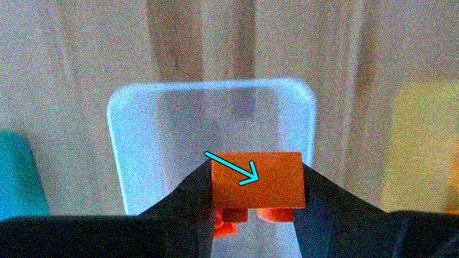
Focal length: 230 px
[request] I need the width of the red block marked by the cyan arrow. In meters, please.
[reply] Around 0.018 m
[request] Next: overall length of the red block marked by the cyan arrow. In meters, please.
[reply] Around 0.031 m
